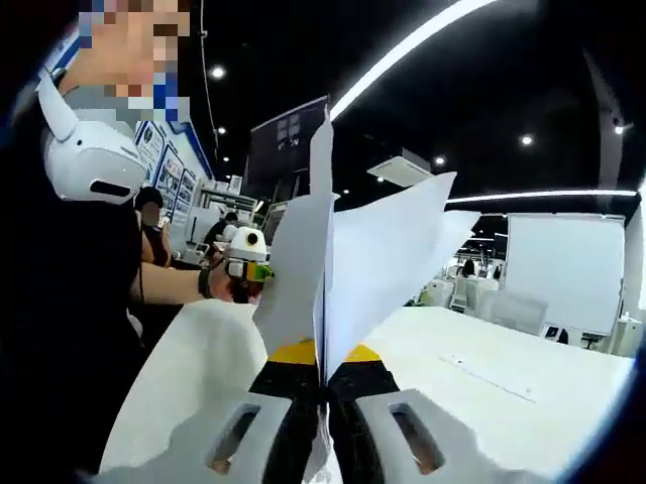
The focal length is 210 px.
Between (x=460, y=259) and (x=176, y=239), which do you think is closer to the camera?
(x=176, y=239)

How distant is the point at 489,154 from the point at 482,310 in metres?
2.933

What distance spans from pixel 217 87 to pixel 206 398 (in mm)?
3481

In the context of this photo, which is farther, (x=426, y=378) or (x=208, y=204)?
(x=208, y=204)

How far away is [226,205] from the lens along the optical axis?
4.868m

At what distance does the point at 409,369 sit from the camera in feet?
1.116

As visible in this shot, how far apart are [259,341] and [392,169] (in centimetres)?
346.3

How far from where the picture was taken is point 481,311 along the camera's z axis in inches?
34.75

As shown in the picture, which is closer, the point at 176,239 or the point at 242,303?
the point at 242,303

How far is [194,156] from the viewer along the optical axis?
10.095ft

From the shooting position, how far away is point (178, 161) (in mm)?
2436

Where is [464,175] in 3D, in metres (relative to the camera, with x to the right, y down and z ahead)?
(2.694, -1.320, 3.247)

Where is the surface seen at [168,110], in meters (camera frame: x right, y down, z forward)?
(-1.791, -1.553, 1.568)

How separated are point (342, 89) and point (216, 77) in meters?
1.764

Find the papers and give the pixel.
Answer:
(348, 272)

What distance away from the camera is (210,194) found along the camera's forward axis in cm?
432.3

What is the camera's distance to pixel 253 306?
581 millimetres

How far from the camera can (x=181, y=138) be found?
2.264 meters
